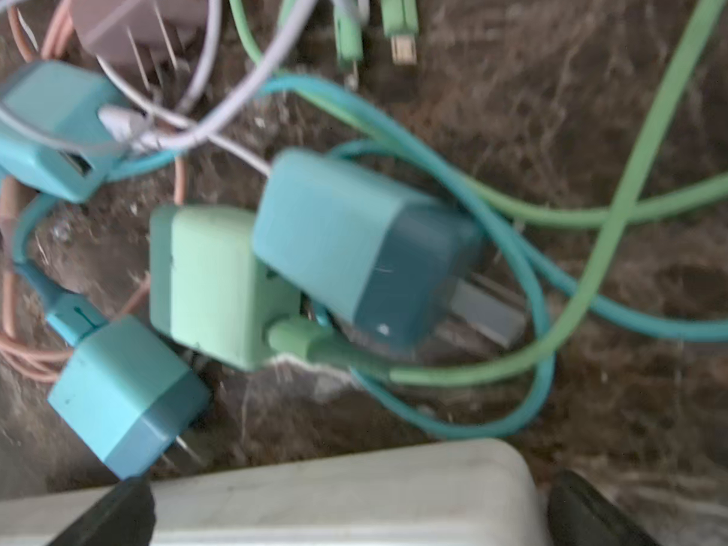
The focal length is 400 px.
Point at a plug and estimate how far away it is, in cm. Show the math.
Pixel: (377, 250)
Edges: (264, 192), (452, 295)
Size in the image = sqrt((452 - 264)^2 + (295 - 192)^2) = 214 px
Physical size ≈ 4.7 cm
Distance from the camera = focal length * physical size / size in the image = 400 * 4.7 / 214 = 8.8 cm
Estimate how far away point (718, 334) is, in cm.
8.5
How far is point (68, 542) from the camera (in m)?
0.07
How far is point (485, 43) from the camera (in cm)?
10.2
